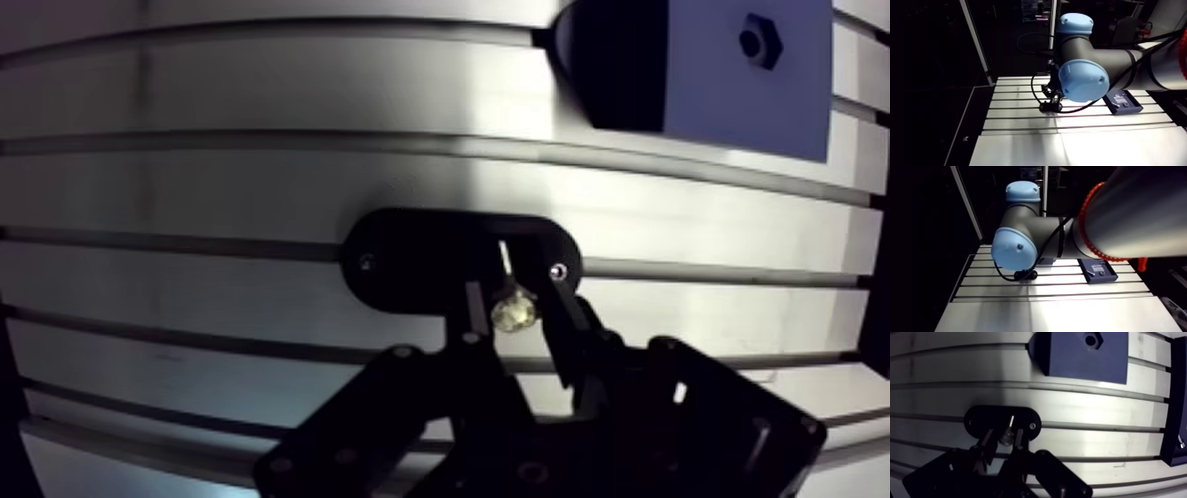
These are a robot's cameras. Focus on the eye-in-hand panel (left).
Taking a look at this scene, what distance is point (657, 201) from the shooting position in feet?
0.71

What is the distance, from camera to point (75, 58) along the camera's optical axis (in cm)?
20.0

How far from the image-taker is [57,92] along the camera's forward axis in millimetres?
204

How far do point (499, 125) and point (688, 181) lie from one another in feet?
0.31

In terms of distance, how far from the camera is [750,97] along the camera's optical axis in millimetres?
137

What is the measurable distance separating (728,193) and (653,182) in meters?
0.04

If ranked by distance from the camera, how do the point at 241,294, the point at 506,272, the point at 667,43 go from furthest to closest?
the point at 241,294, the point at 506,272, the point at 667,43

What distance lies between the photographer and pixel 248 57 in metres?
0.20

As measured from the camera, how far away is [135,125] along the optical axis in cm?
20.9

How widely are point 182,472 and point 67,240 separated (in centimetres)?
14.5

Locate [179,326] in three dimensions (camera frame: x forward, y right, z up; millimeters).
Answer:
(234, -124, -37)

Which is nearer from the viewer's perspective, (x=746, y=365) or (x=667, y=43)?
(x=667, y=43)

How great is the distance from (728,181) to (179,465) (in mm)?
332

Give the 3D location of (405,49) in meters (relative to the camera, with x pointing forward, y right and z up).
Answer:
(0.202, -0.008, 0.086)

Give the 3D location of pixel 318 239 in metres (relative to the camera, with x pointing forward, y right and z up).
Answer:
(0.222, -0.047, 0.007)

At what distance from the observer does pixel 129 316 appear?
234 mm

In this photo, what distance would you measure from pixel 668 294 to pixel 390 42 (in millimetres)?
175

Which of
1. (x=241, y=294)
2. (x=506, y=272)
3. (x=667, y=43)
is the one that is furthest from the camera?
(x=241, y=294)

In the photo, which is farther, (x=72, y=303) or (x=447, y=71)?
(x=72, y=303)

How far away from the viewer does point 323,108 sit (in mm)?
208

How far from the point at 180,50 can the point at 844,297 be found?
1.263ft

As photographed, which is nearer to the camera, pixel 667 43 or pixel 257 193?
pixel 667 43

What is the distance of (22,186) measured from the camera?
0.22m
